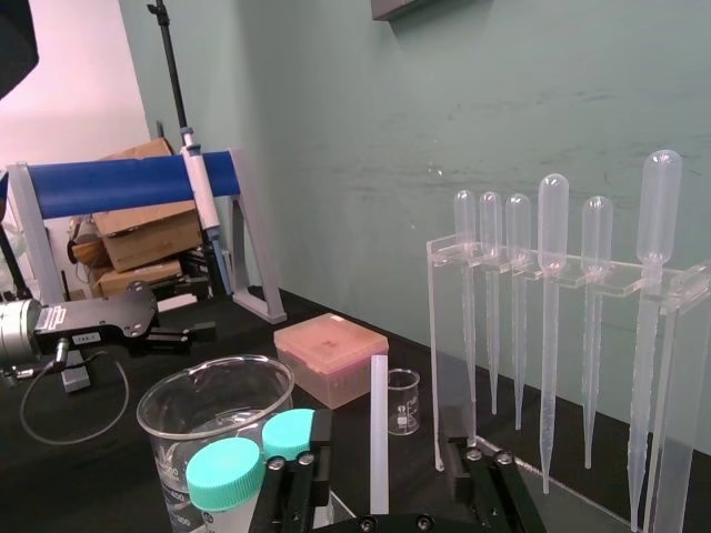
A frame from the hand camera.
Please determine whether the point at (121,89) is closer to the camera than the point at (266,378).
A. No
B. Yes
A

How far into the scene is the point at (86,385), counting from the camera?
A. 54.4 centimeters
B. 172.2 centimeters
C. 96.7 centimeters
A

Looking at this photo, is the point at (107,93) farther from the camera than the point at (60,205)?
A. No
B. Yes
B

Seen from the camera, which is farther off, the point at (77,137) or the point at (677,156)?
A. the point at (677,156)
B. the point at (77,137)
B

